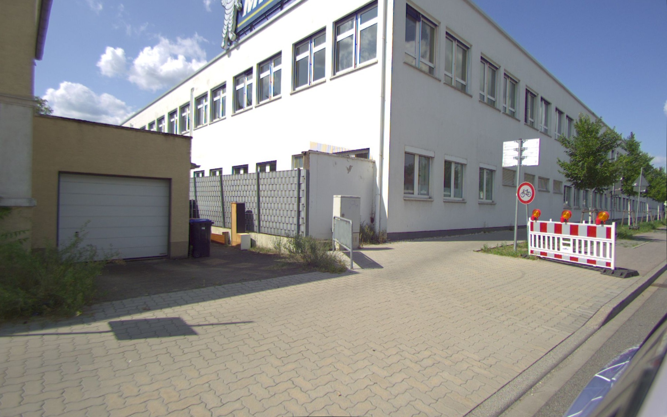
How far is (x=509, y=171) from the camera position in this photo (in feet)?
62.0

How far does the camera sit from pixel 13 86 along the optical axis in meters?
5.01

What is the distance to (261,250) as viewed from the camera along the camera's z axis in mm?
11308

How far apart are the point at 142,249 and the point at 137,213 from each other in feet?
3.10

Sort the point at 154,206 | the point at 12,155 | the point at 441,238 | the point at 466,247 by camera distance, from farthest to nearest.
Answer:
1. the point at 441,238
2. the point at 466,247
3. the point at 154,206
4. the point at 12,155

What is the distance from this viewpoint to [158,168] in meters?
9.17

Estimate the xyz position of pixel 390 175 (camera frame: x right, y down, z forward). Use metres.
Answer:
(2.09, -0.94, 11.74)

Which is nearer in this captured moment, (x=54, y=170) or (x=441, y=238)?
(x=54, y=170)

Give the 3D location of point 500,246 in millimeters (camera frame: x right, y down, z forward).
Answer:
(5625, 1327, 11329)

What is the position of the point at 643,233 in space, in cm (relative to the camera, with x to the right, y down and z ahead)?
(1741, 153, 1909)

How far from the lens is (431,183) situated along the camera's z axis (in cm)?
1372

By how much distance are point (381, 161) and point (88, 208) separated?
8.59 m

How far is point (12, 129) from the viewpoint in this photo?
501 cm

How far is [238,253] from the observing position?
10590mm

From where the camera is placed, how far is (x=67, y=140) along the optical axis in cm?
787

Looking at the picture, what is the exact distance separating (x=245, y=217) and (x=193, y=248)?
2.82m

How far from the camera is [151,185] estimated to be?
9.37 m

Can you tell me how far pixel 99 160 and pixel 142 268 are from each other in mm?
2801

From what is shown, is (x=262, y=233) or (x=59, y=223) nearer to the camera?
(x=59, y=223)

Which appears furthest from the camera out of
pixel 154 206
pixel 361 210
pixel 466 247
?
pixel 361 210

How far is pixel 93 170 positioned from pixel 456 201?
42.3ft

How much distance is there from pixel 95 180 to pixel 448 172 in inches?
563

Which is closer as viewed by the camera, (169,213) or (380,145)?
(169,213)
